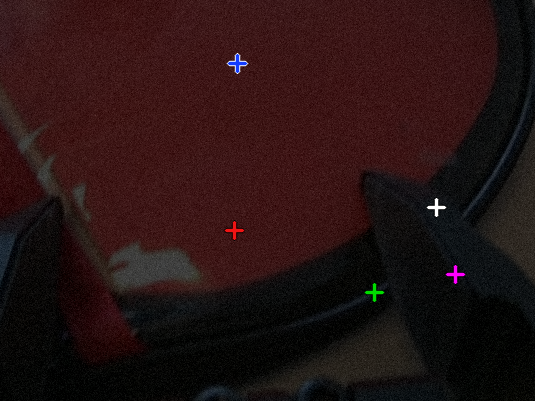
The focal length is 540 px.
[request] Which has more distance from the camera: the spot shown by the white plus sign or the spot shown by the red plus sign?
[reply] spot shown by the red plus sign
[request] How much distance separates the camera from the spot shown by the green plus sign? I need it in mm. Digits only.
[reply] 126
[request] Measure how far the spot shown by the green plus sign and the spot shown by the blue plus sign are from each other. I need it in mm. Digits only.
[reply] 68
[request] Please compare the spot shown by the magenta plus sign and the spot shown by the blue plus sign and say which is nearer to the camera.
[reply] spot shown by the magenta plus sign
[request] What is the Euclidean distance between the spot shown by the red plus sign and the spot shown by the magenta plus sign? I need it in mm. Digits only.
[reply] 55
